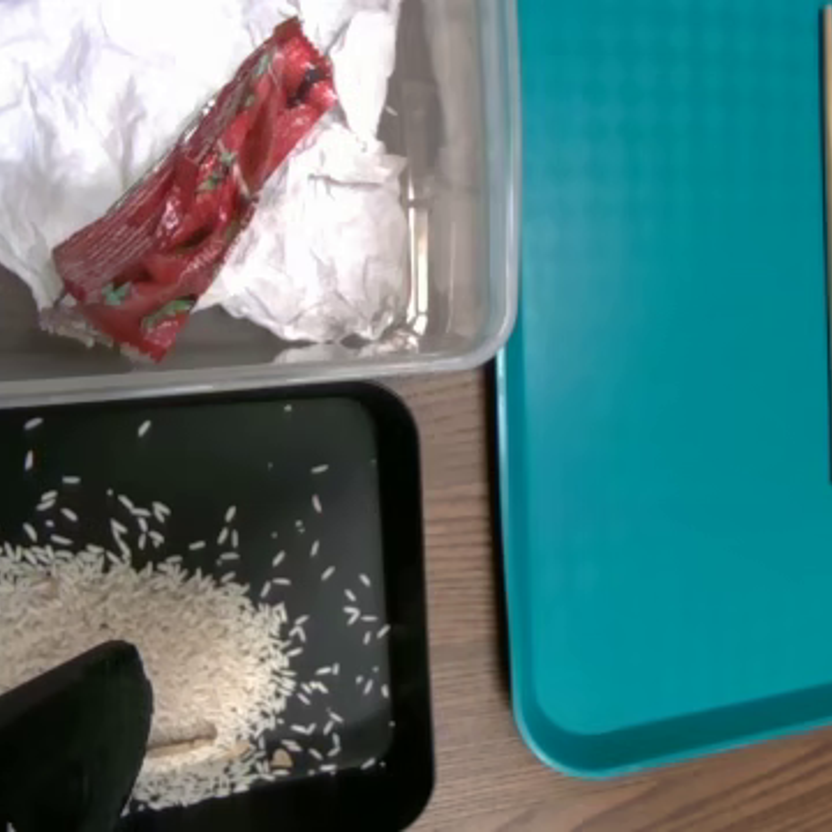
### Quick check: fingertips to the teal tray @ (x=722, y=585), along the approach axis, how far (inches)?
About 9.4 in

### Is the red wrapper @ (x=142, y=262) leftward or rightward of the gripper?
Left

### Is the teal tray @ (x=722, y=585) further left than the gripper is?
No

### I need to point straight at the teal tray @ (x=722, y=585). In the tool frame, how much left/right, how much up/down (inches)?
4.3 in to the right; 6.9 in down

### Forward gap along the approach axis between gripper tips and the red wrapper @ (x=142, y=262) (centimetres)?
About 16.6 cm

